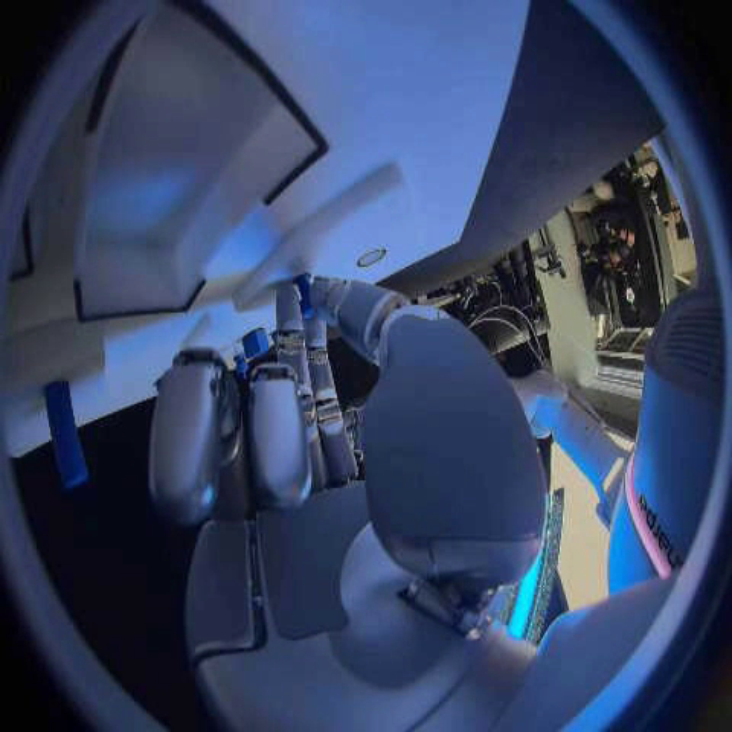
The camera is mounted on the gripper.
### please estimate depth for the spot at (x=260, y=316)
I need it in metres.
Approx. 0.151 metres

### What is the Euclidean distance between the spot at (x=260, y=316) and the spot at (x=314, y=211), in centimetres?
Approx. 9.9 centimetres

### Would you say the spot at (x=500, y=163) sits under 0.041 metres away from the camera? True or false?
False

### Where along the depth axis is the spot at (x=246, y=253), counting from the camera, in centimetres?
Approx. 8.0 centimetres

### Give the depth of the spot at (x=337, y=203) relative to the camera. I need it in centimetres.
Approx. 7.8 centimetres

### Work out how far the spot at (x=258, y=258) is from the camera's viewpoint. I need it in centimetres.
Approx. 8.7 centimetres

